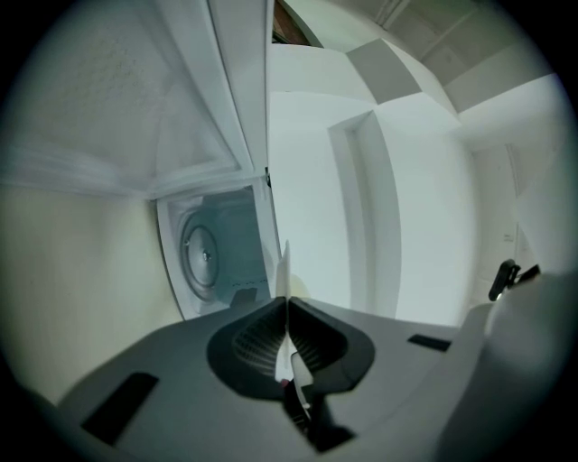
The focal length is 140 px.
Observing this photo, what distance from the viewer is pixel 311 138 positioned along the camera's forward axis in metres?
0.540

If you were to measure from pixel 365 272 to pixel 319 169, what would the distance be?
540mm

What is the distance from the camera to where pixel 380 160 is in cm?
46.9

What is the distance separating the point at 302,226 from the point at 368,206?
33.9 centimetres

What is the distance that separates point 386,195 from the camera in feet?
1.579

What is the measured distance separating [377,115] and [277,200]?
1.845ft

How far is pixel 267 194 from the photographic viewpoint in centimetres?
23.7

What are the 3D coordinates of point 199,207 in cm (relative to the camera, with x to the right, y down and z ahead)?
(-24.4, -6.3, 32.7)

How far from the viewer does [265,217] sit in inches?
9.42

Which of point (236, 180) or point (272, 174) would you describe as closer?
point (236, 180)

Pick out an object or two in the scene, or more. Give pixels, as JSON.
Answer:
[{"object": "plate", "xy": [285, 261]}]

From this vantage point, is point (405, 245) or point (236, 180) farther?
point (405, 245)

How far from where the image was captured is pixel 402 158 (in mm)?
424

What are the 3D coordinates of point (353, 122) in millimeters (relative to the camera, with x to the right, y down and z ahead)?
(299, -505, 501)

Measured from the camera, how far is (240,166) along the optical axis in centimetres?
17.5

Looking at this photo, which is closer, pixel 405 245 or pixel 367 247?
pixel 405 245

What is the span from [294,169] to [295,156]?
5.9 centimetres

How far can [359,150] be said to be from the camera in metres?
0.574
